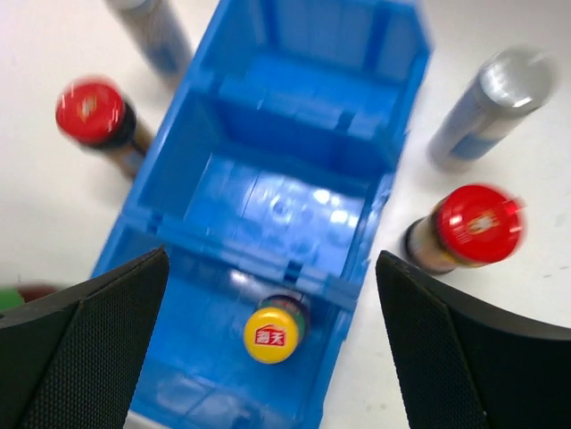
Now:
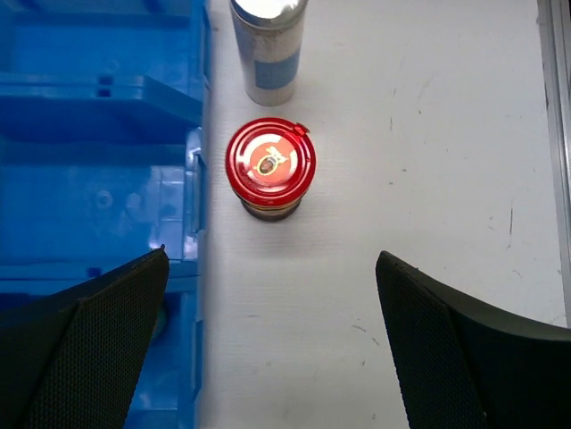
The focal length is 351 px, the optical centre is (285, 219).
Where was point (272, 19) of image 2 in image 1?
[514, 108]
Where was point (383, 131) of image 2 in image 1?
[549, 225]
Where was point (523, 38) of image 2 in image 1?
out of view
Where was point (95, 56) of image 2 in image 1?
[307, 92]
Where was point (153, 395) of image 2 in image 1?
[270, 393]
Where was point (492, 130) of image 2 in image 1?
out of view
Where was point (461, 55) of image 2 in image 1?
out of view
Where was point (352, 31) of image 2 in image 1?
[539, 127]
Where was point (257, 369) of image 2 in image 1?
[371, 407]
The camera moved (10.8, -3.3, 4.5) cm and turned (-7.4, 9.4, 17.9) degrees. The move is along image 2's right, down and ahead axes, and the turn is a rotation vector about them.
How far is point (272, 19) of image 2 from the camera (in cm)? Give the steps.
In image 1: (514, 108)
Lens distortion: small
Without the rotation = (514, 108) rotated by (7.4, -9.4, -17.9) degrees = (401, 11)
Disparity in x = 401 - 272 = 129 px
Pixels from centre = 401 - 285 = 116 px
Depth = (focal length · move right - pixels from centre · move ahead) / disparity = (351 · 10.8 - 116 · 4.5) / 129 = (3790.8 - 522) / 129 = 3268.8 / 129 = 25.3 cm
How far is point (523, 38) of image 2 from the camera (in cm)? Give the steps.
In image 1: out of view, so can't triangulate
Depth by eye ≈ 41.6 cm
